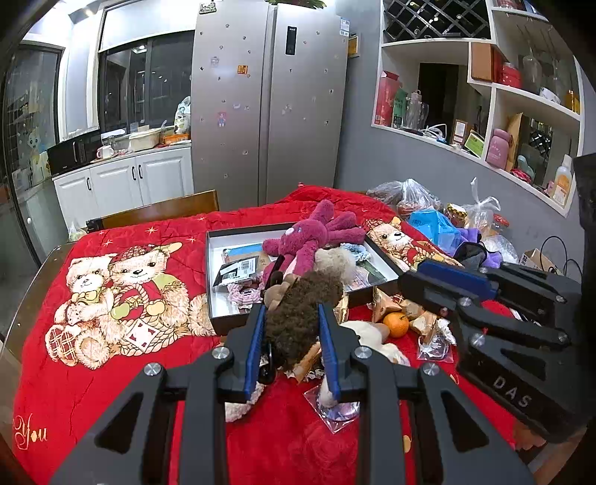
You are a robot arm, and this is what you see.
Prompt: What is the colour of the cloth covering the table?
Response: Red

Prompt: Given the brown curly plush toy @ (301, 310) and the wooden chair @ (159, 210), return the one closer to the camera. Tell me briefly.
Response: The brown curly plush toy, it seems.

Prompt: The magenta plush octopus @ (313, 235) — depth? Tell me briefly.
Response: Looks like 14.2 in.

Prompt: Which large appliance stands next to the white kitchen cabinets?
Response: The refrigerator

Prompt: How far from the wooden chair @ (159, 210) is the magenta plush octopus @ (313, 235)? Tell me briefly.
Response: Around 20.8 in.

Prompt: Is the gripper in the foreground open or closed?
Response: The gripper is open.

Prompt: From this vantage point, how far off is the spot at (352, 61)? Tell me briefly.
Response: 41.2 in, roughly.

